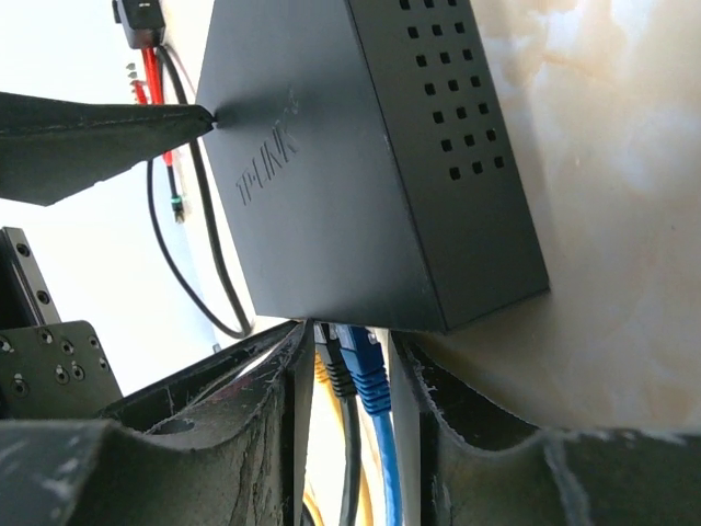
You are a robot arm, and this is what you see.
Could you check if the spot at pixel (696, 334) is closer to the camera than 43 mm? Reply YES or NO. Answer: NO.
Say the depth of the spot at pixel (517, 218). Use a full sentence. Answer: Relative to the camera, the spot at pixel (517, 218) sits at a depth of 86 mm.
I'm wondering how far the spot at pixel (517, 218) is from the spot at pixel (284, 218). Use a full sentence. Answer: The spot at pixel (517, 218) lies at a distance from the spot at pixel (284, 218) of about 74 mm.
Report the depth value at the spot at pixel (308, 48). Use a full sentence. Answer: The estimated depth of the spot at pixel (308, 48) from the camera is 94 mm.
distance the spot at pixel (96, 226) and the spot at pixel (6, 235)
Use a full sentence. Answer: Measured point to point, the spot at pixel (96, 226) and the spot at pixel (6, 235) are 551 mm apart.
